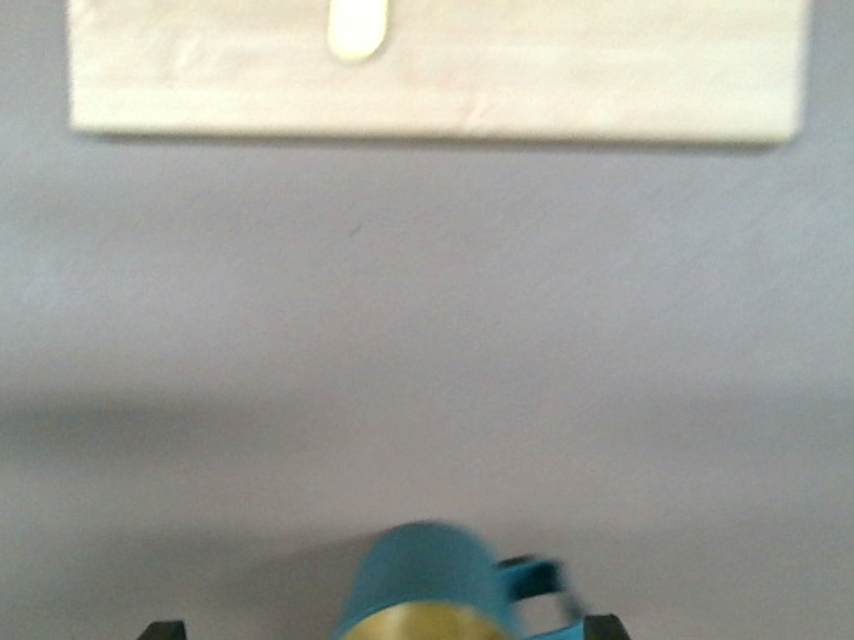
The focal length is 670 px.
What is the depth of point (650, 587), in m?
0.337
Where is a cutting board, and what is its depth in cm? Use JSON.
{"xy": [502, 51], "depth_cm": 29.8}
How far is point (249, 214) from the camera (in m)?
0.316
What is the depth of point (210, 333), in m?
0.322
